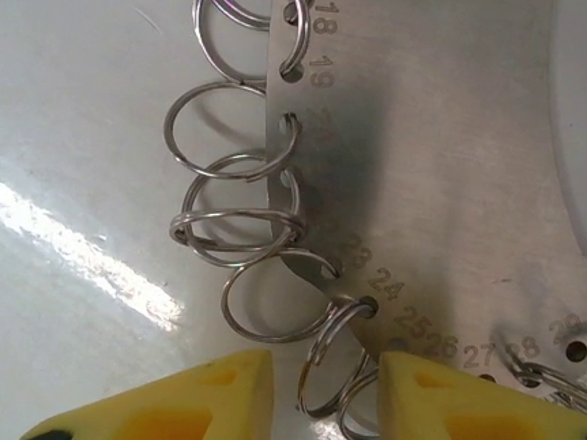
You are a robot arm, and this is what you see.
The range from the camera to the point at 541,198 is 10.0 centimetres.
As for the point at 124,108 and the point at 478,435, the farther away is the point at 124,108.
The range from the camera to the point at 437,312 is 10.2 centimetres.
A string stretched from the point at 478,435 to the point at 437,312 would measure 3.1 centimetres.
Measured from the camera, the point at 526,264 is 10.2 centimetres away.
The point at 443,300 appears at a camera distance of 10.2 centimetres.
The estimated depth of the point at 19,0 from the camera is 9.9 centimetres.
